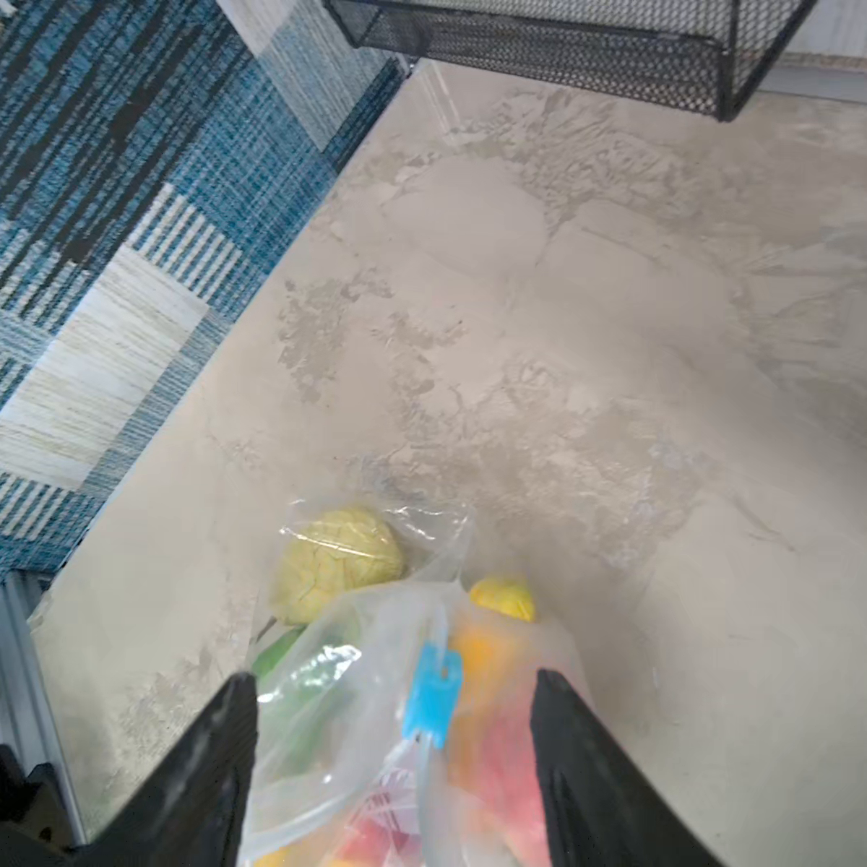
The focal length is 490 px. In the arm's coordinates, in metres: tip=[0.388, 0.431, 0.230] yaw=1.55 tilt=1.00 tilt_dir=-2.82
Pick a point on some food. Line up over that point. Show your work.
Food: at (341, 555)
Spot straight below the gripper: (566, 686)
Error right in the picture ≈ -0.135 m
Error up in the picture ≈ 0.076 m
Picture right, in the arm's axes = (cos(yaw), sin(yaw)) = (cos(1.55), sin(1.55)) = (0.021, 1.000)
Picture up, in the arm's axes = (-sin(yaw), cos(yaw)) = (-1.000, 0.021)
Move = error right * picture right + error up * picture up = -0.135 * (0.021, 1.000) + 0.076 * (-1.000, 0.021) = (-0.079, -0.133) m
New position = tip + move = (0.388, 0.431) + (-0.079, -0.133) = (0.309, 0.298) m
Length of the move = sqrt((-0.079)^2 + (-0.133)^2) = 0.155 m
Lined up before moving (within 0.02 m)? 0.155 >= 0.02, so no
